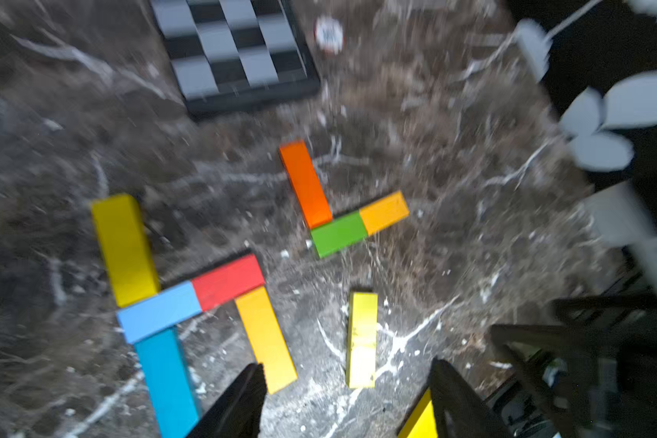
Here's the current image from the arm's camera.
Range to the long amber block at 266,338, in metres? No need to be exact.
about 0.25 m
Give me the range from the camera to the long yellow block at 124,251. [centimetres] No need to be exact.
about 23 cm
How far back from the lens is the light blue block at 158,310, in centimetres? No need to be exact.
about 23 cm
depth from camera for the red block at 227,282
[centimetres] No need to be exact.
about 25 cm
